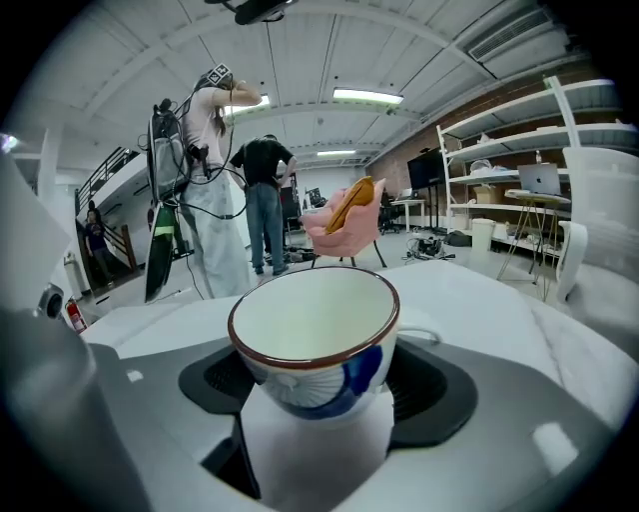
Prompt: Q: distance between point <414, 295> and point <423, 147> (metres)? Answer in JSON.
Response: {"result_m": 4.32}

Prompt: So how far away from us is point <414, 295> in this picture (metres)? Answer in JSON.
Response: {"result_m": 0.21}

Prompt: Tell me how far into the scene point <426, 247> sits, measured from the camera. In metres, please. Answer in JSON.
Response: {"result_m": 1.58}

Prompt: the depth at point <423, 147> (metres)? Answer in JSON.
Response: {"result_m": 2.65}

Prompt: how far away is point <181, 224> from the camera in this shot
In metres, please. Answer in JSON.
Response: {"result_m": 3.32}

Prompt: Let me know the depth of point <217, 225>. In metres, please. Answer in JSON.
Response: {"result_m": 0.61}

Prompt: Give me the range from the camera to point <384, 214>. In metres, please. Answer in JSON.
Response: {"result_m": 3.54}

